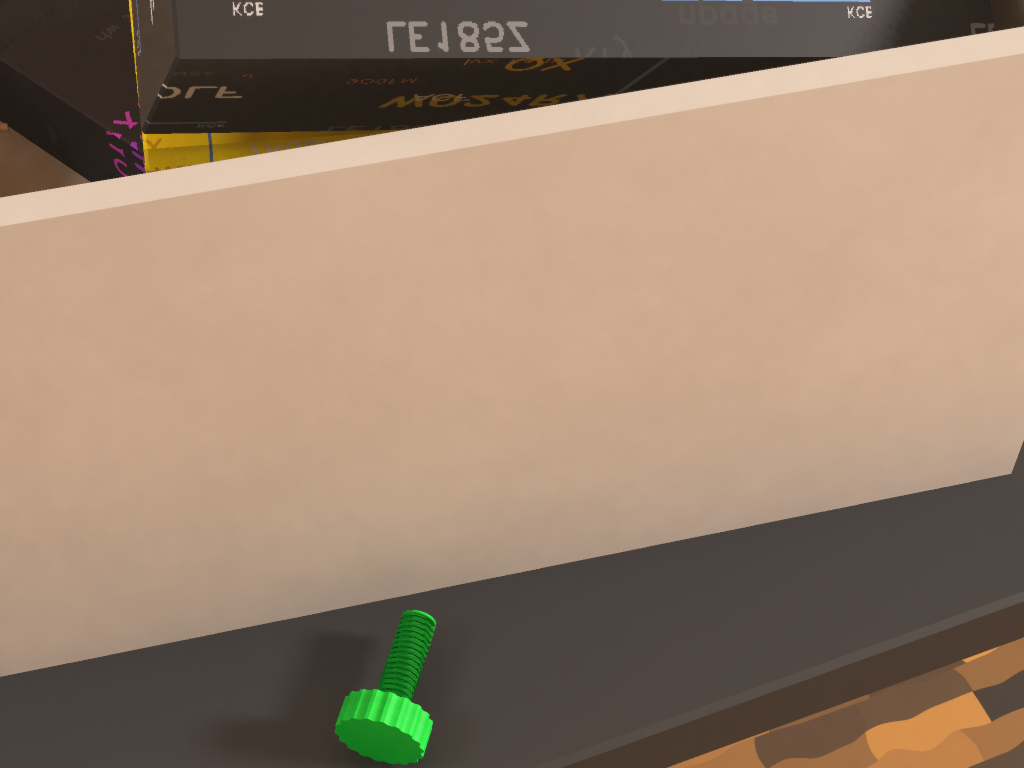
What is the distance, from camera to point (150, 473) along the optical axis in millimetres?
429

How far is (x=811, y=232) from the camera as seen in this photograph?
41.3 centimetres

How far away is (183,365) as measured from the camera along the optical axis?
400 mm

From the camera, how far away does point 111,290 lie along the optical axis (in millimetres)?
376

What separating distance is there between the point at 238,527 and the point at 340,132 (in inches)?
4.12

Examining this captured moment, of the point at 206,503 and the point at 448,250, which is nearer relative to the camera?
the point at 448,250

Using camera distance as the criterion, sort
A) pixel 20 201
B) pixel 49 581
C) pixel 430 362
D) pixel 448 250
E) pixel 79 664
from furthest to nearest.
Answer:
pixel 79 664
pixel 49 581
pixel 430 362
pixel 448 250
pixel 20 201

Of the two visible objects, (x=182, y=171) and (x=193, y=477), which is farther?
(x=193, y=477)

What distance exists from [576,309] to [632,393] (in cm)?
4.0

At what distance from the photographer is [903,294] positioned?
44.0 cm

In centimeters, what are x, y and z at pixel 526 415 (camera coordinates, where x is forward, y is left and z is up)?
(44.5, -0.4, -0.8)

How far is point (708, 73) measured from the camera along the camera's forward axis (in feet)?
1.38

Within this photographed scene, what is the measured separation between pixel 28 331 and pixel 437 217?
9.1 cm

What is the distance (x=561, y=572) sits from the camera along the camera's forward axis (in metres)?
0.50

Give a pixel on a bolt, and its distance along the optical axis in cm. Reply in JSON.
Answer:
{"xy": [390, 706], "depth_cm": 45.2}

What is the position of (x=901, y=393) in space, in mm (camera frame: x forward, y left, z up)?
(475, -104, -3)

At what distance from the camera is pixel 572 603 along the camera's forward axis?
0.50m
